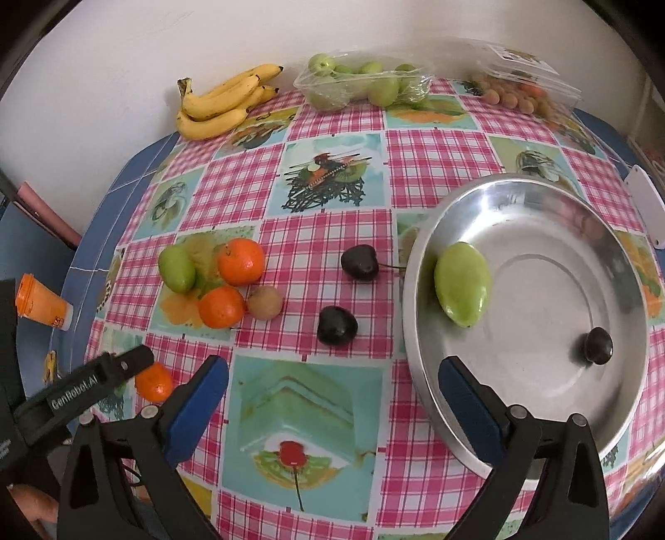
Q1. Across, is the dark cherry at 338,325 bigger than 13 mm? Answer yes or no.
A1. yes

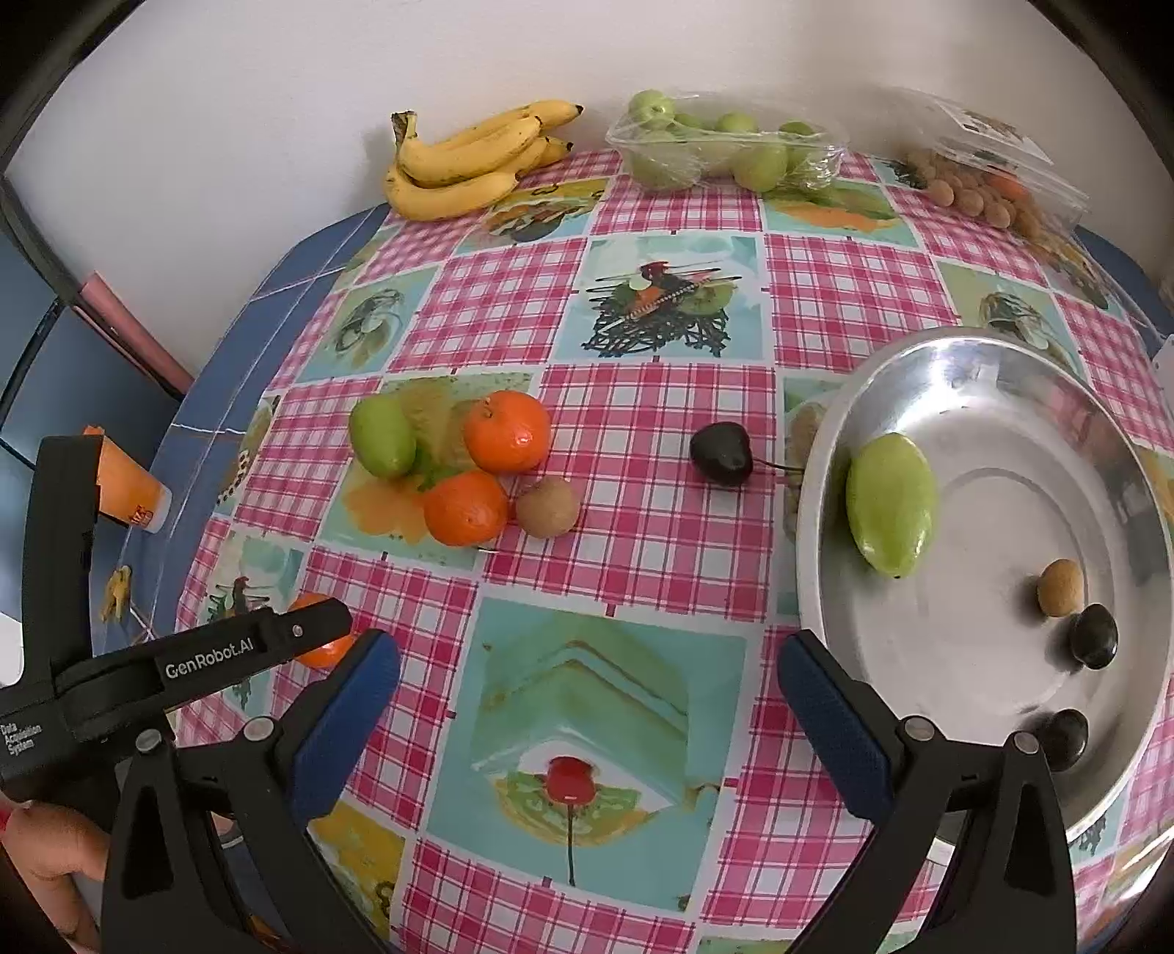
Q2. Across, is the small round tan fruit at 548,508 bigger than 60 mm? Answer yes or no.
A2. no

